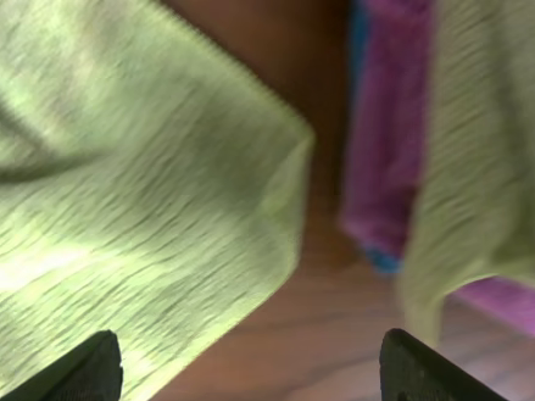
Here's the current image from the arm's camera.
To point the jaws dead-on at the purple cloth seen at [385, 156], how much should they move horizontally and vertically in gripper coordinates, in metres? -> In the tool frame, pointing the fingers straight at the purple cloth seen at [385, 156] calls for a shift of 0.059 m right and 0.025 m up.
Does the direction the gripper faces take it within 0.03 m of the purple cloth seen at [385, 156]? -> No
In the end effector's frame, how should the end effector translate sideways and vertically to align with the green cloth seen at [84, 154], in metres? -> The sideways and vertical offset from the gripper's axis to the green cloth seen at [84, 154] is 0.061 m left and 0.031 m up.
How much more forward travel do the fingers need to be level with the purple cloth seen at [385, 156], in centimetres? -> Along where the gripper points, the separation between its tips and the purple cloth seen at [385, 156] is 9.3 cm.
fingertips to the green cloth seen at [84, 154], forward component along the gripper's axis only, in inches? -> The gripper's remaining advance to be level with the green cloth seen at [84, 154] is 2.9 in.
